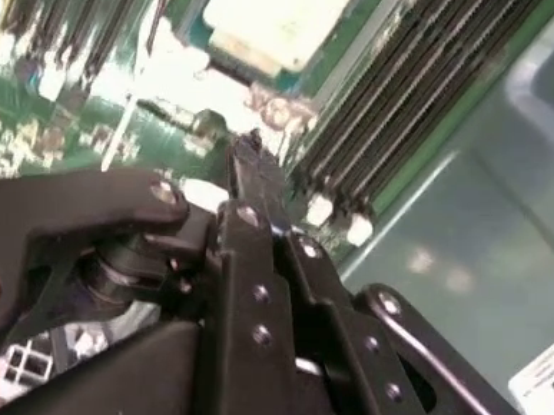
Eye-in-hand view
> distance camera point (477,335)
Answer in centimetres.
18.6 cm.
> Tell me: point (229,308) or point (455,27), which is nearer the camera?
Point (229,308).
> point (417,208) vs point (162,242), which is further away
Point (417,208).
